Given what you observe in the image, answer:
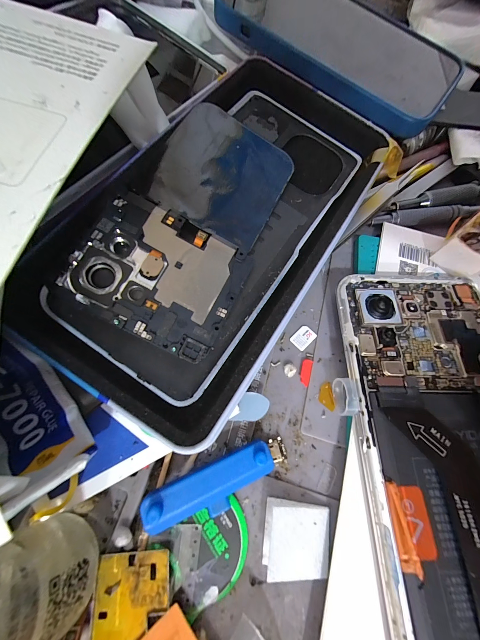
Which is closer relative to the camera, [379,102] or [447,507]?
[447,507]

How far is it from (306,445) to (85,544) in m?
0.09

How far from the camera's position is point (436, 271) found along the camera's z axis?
0.430 feet

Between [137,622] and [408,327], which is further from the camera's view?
[408,327]

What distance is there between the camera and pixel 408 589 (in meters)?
0.07

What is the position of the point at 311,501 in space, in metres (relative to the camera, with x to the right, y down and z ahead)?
(0.029, 0.074, 0.094)

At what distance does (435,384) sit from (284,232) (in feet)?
0.32

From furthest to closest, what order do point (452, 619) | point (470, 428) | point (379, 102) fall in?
point (379, 102)
point (470, 428)
point (452, 619)

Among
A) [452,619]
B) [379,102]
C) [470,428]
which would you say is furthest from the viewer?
[379,102]

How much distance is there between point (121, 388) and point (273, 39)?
218 mm

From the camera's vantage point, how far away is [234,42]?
0.518 feet

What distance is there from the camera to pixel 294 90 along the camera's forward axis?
13.1 centimetres

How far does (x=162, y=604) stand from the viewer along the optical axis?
0.08m

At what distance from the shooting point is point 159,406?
3.33 inches

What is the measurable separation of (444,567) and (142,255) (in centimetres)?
15.5

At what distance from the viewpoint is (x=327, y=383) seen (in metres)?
0.11

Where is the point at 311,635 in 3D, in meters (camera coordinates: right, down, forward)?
(0.025, 0.109, 0.080)

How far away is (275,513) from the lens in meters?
0.08

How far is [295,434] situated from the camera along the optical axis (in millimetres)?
105

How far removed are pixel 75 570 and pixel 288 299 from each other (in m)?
0.12

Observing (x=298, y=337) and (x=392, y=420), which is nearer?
(x=392, y=420)

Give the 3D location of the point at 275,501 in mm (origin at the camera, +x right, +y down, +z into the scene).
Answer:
(14, 73, 93)

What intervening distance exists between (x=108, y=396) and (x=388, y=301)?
12.8 centimetres
